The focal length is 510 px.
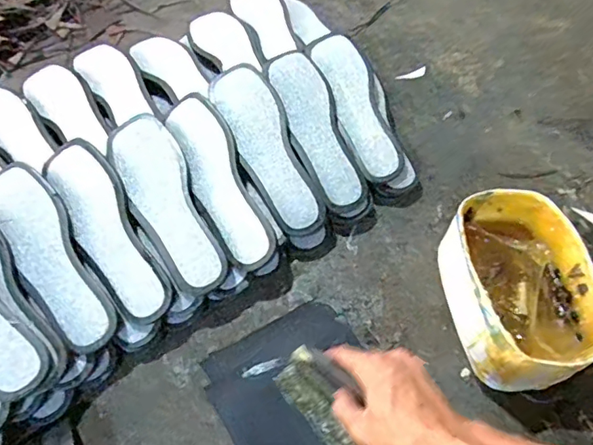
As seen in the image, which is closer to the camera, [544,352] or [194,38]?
[544,352]

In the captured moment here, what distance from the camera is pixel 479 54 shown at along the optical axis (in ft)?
2.73

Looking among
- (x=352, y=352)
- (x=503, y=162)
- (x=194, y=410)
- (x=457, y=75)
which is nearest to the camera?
(x=352, y=352)

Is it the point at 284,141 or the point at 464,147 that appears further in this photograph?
the point at 464,147

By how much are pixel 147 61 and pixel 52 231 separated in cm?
30.2

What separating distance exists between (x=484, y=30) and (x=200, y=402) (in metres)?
0.72

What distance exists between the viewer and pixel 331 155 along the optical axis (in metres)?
0.65

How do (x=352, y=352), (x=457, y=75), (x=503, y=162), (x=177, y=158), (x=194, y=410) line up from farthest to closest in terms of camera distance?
(x=457, y=75) > (x=503, y=162) > (x=177, y=158) > (x=194, y=410) > (x=352, y=352)

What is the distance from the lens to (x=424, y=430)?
0.41 metres

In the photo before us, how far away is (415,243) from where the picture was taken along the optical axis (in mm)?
664

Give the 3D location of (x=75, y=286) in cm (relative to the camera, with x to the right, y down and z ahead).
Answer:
(-24.8, 7.1, 57.3)

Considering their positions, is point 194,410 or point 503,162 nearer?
point 194,410

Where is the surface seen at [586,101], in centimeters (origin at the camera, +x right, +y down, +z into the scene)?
(42.9, -18.0, 74.9)

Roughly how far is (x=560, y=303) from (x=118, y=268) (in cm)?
49.5

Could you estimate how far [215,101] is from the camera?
0.66m

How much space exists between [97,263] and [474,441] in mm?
430

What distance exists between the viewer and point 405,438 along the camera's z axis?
0.41 meters

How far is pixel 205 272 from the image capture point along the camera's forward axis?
58.1 centimetres

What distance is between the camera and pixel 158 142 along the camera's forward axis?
631 millimetres

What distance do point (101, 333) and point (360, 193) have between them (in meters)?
0.34

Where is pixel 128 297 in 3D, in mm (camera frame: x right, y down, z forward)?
(-190, 85, 576)

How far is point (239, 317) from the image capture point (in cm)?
62.1

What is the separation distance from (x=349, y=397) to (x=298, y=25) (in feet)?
1.87
